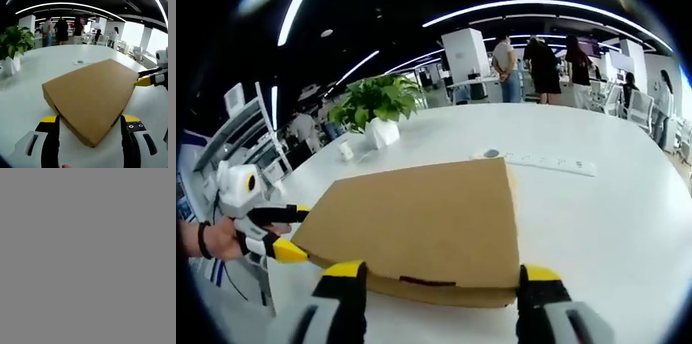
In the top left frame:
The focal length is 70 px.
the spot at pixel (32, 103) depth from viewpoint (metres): 0.20
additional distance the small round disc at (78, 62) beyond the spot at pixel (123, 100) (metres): 0.32
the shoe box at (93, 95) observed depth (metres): 0.13
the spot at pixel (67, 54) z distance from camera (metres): 0.56
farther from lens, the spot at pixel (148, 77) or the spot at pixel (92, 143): spot at pixel (148, 77)
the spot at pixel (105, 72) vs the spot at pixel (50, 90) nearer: spot at pixel (50, 90)
